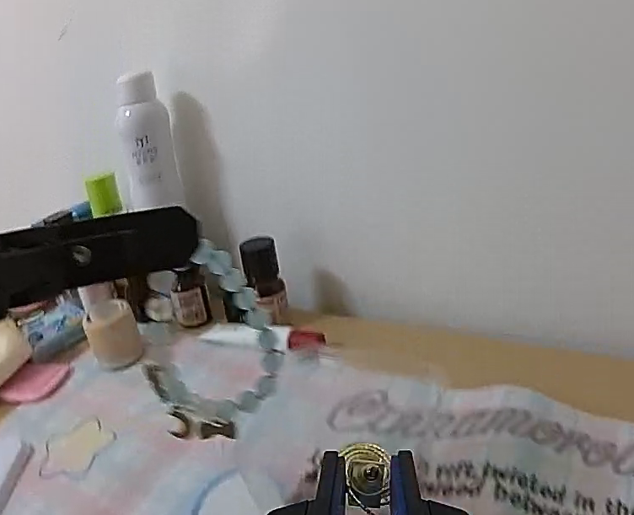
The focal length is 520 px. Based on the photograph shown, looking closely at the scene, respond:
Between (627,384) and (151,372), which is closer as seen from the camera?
(627,384)

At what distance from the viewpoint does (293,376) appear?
38.7 cm

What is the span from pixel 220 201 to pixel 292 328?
16.1 centimetres

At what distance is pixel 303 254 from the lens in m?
0.487

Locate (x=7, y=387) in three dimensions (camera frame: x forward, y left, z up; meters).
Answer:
(0.414, 0.295, -0.108)

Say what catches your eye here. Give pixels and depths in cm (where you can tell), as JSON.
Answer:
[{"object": "beaded bracelet", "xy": [241, 348]}, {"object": "cartoon mat", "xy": [578, 484], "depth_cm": 24.9}, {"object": "small pendant", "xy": [365, 475]}]

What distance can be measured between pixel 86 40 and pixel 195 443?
0.446 metres

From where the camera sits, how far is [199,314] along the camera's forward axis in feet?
1.567

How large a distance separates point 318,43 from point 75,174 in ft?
1.170

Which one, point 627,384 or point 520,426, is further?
point 627,384

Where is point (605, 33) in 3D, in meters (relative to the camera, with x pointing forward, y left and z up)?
(0.296, -0.192, 0.165)

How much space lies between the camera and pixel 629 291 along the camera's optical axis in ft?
1.143

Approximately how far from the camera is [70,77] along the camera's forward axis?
532mm

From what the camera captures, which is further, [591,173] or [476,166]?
[476,166]

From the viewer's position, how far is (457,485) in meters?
0.262

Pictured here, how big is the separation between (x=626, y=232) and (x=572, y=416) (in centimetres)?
14.5

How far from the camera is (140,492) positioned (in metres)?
0.290

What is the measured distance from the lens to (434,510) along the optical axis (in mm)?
87
